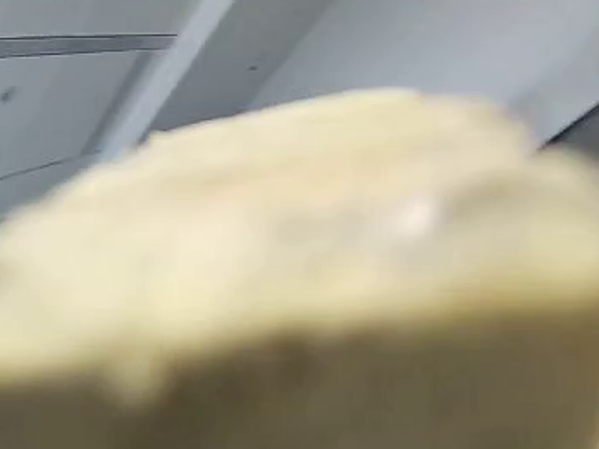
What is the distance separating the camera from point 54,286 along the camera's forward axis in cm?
6.0

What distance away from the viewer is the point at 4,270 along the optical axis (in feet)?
0.209

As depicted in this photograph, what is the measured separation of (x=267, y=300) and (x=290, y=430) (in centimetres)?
1.4

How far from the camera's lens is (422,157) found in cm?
7.1

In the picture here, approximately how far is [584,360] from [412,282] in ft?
0.067

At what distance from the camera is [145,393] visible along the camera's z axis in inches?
2.03

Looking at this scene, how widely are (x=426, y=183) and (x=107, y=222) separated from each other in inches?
1.61

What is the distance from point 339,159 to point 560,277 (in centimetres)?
3.2

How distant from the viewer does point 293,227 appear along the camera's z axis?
0.061 meters

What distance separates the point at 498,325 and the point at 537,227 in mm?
13

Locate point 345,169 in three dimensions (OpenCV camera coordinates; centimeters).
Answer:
(0.6, -0.7, 7.0)

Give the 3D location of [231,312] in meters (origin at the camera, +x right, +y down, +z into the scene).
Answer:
(-0.007, 0.009, 0.053)

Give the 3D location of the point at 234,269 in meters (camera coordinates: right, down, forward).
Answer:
(-0.007, 0.005, 0.057)

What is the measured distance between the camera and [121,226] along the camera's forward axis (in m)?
0.067

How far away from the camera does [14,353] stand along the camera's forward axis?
0.052 meters

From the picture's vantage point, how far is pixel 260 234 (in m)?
0.061

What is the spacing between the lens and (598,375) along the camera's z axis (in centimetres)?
5.4
